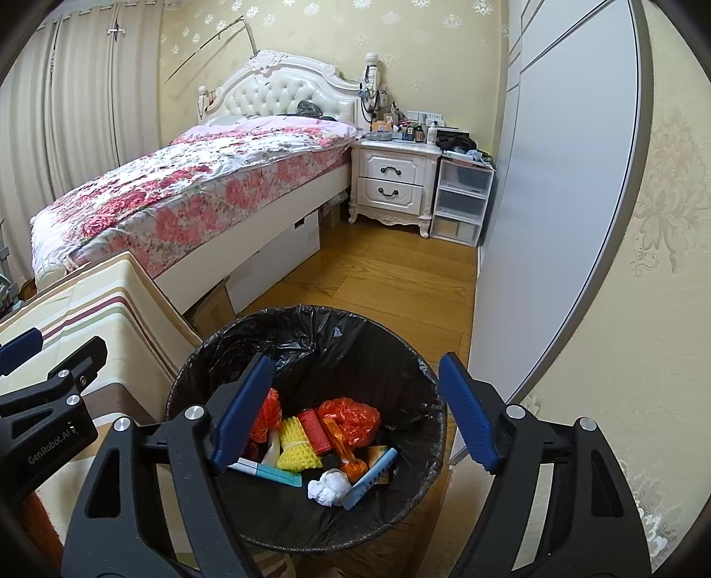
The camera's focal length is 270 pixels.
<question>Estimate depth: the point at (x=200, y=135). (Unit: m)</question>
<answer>1.72 m.</answer>
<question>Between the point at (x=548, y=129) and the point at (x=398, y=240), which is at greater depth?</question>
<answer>The point at (x=398, y=240).</answer>
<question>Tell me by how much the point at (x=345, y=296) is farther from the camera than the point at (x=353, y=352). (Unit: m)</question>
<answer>0.91 m.</answer>
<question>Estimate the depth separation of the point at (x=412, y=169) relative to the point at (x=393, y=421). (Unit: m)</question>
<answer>1.18 m.</answer>
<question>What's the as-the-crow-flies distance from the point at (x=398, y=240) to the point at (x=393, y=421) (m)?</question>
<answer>1.45 m.</answer>
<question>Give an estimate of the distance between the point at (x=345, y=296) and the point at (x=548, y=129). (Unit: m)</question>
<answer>1.01 m.</answer>
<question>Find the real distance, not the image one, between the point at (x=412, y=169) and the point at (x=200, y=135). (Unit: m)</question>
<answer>1.71 m.</answer>
